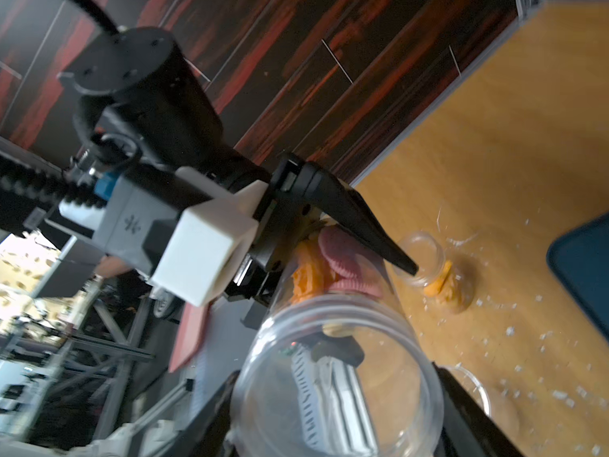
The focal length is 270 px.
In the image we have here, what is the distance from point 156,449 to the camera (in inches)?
30.27

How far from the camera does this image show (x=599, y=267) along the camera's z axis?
27.5 cm

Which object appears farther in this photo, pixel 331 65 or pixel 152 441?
pixel 152 441

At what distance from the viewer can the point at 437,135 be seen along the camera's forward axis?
1.864ft

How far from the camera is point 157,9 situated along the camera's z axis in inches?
20.74

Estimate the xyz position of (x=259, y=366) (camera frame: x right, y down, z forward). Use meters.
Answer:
(-0.013, 0.039, 0.082)

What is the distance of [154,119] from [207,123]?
0.104ft

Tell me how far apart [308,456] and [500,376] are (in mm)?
340

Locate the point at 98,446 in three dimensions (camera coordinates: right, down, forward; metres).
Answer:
(-0.618, 0.620, 0.890)

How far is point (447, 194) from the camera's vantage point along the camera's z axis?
0.48m

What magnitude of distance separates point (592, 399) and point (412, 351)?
329 mm

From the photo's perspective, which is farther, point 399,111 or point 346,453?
point 399,111

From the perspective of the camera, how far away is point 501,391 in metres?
0.29

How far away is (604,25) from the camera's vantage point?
1.328ft

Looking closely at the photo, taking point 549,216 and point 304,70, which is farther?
point 304,70

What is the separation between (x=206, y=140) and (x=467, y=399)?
193 mm

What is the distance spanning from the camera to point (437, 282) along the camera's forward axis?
35.4 cm
